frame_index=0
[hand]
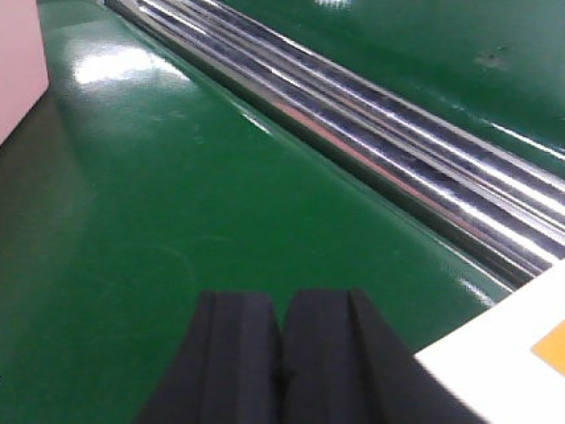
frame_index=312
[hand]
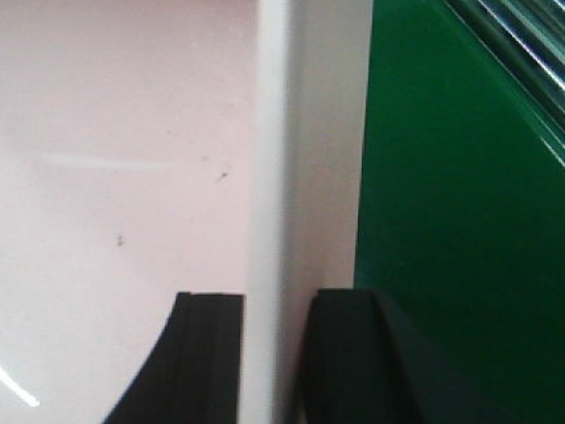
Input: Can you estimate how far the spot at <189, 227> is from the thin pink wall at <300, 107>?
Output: 123 mm
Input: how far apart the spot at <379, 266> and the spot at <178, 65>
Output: 235 mm
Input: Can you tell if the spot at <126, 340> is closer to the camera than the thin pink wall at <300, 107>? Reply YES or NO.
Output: NO
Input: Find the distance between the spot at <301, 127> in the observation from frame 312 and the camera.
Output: 103 mm
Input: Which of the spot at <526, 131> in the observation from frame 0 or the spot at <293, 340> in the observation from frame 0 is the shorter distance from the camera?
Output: the spot at <293, 340> in the observation from frame 0
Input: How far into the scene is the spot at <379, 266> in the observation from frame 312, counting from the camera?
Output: 417 mm
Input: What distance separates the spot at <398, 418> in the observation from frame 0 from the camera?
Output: 76 mm
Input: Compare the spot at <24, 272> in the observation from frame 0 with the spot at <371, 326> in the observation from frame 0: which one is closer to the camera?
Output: the spot at <371, 326> in the observation from frame 0
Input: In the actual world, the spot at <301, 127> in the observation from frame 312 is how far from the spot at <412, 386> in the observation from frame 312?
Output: 43 mm
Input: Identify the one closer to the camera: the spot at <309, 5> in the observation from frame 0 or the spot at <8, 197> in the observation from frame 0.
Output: the spot at <8, 197> in the observation from frame 0
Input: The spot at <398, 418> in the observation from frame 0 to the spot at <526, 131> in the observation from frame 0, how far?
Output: 345 mm
